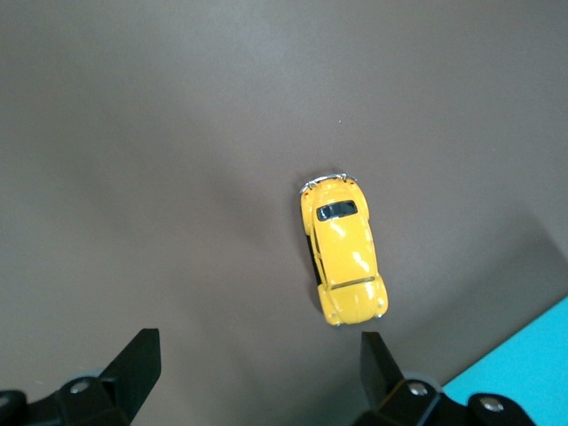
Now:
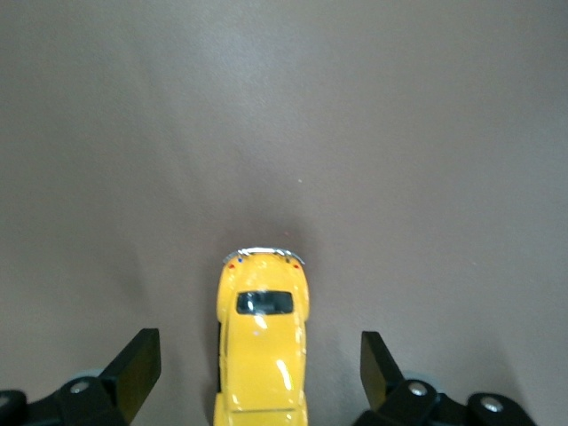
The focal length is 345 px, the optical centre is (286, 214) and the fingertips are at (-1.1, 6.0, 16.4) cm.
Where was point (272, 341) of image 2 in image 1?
[347, 234]
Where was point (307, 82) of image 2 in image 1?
[327, 44]
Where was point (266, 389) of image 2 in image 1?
[350, 267]
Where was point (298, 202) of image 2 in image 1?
[342, 137]
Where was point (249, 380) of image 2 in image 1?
[337, 263]
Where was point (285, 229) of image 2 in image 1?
[337, 159]
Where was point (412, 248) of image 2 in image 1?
[439, 150]
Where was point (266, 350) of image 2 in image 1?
[344, 241]
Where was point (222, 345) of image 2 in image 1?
[314, 247]
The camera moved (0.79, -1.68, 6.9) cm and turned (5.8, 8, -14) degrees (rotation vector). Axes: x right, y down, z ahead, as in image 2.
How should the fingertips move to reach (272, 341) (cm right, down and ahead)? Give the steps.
Match in image 1: (347, 234)
Lens distortion: small
With the camera's turn undone = (347, 234) rotated by (-5.8, -8, 14) degrees = (288, 277)
Disparity in y = 277 − 341 = -64 px
Pixels from centre = 277 − 214 = 63 px
Depth = (focal length × move down − pixels from centre × move ahead) ÷ disparity = (345 × (-1.68) − 63 × 6.9) ÷ (-64) = (-579.6 − 434.7) ÷ (-64) = -1014.3 ÷ (-64) = 15.8 cm
Right of the camera = (x − centre x) × depth ÷ focal length = (272 − 286) × 15.8 ÷ 345 = -0.6 cm
Down from the camera = (y − centre y) × depth ÷ focal length = (341 − 214) × 15.8 ÷ 345 = 5.8 cm
Offset = (right, down, depth) − fingertips = (-0.6, 5.8, 15.8) − (-1.1, 6.0, 16.4) = (0.5, -0.2, -0.6) cm
If I closed now, would that point be between the fingertips? yes
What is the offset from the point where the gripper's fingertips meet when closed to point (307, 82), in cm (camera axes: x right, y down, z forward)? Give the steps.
Match in image 1: (327, 44)
Lens distortion: small
With the camera's turn undone = (327, 44) rotated by (-5.8, -8, 14) degrees = (312, 95)
Disparity in y = 95 − 82 = 13 px
Pixels from centre = 95 − 214 = -119 px
Depth = (focal length × move down − pixels from centre × move ahead) ÷ disparity = (345 × (-1.68) − (-119) × 6.9) ÷ 13 = (-579.6 − (-821.1)) ÷ 13 = 241.5 ÷ 13 = 18.6 cm
Right of the camera = (x − centre x) × depth ÷ focal length = (307 − 286) × 18.6 ÷ 345 = 1.1 cm
Down from the camera = (y − centre y) × depth ÷ focal length = (82 − 214) × 18.6 ÷ 345 = -7.1 cm
Offset = (right, down, depth) − fingertips = (1.1, -7.1, 18.6) − (-1.1, 6.0, 16.4) = (2.2, -13.1, 2.2) cm
If I closed now, would that point be between the fingertips? no
